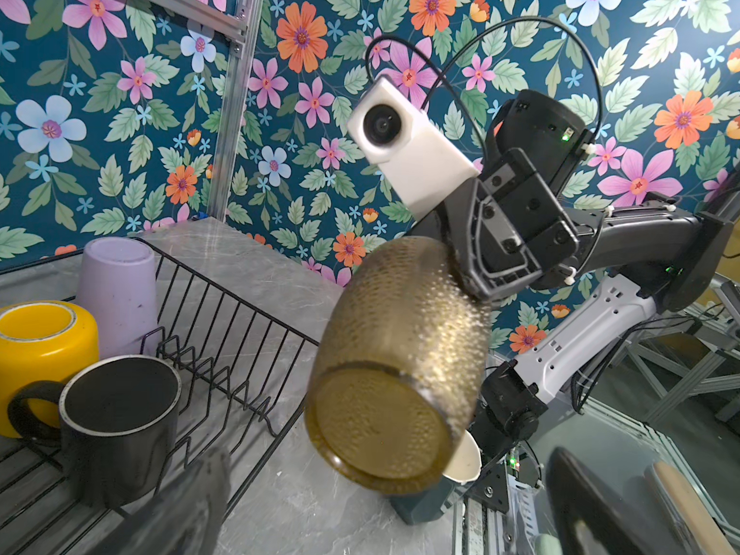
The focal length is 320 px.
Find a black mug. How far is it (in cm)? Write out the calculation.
Position in the image: (118, 400)
Opposite edges: (85, 368), (128, 502)
Span in pixels = sqrt((128 - 85)^2 + (502 - 368)^2) = 141 px
True span ≈ 12.0 cm
Distance = focal length * true span / span in pixels = 320 * 12.0 / 141 = 27.2 cm
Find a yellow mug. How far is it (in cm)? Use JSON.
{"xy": [31, 342], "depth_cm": 26.9}
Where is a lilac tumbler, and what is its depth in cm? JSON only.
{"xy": [115, 292], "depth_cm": 34.6}
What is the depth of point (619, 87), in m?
0.59
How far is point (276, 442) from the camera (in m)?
0.30
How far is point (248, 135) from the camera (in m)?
0.79
